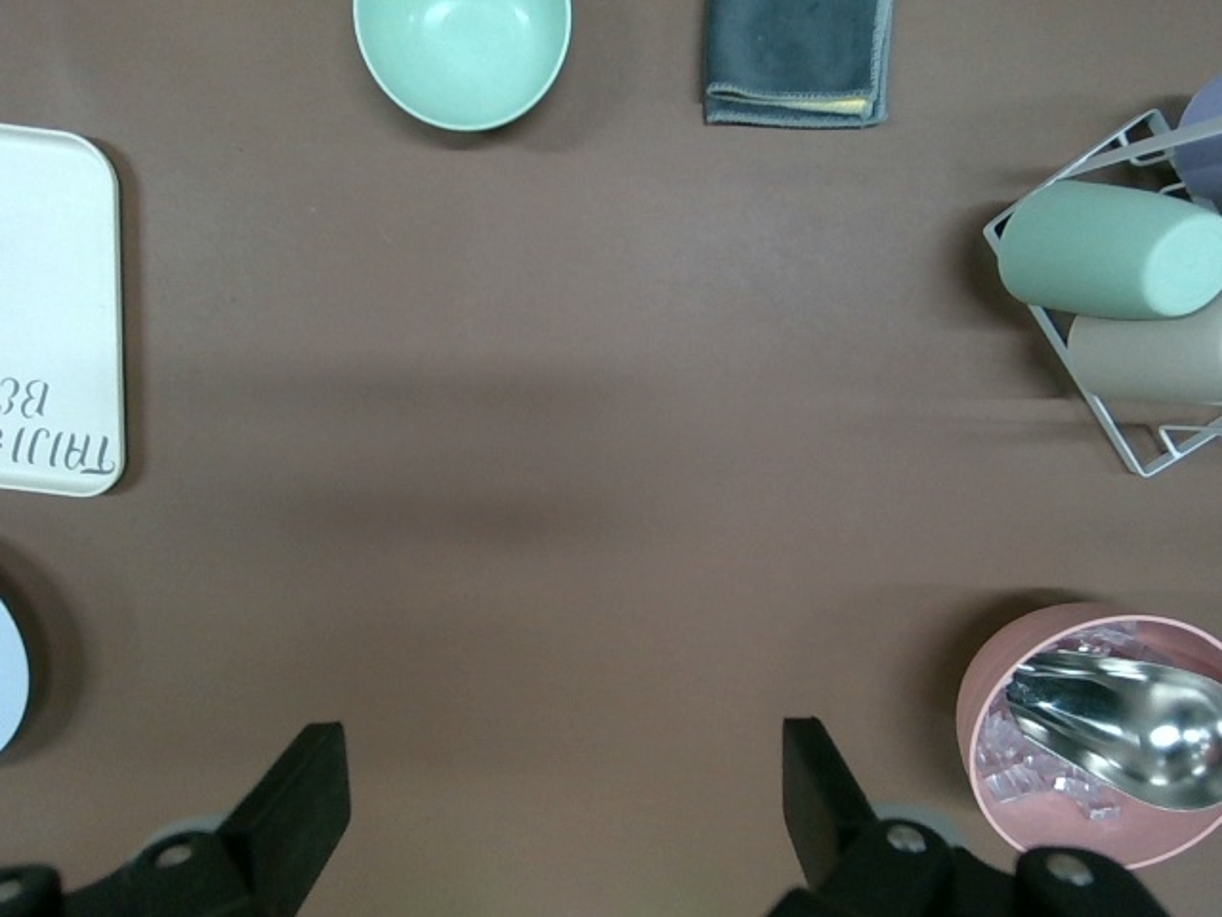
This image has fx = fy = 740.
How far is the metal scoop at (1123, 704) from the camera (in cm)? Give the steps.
Actual span ≈ 9.1 cm
Endpoints: (1104, 779), (1135, 659)
Apparent span = √((1135 − 1104)² + (779 − 659)²) = 124 px
Distance = focal length × actual span / apparent span = 740 × 9.1 / 124 = 54.3 cm
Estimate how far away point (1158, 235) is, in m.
0.378
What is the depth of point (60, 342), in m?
0.550
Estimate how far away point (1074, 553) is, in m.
0.569
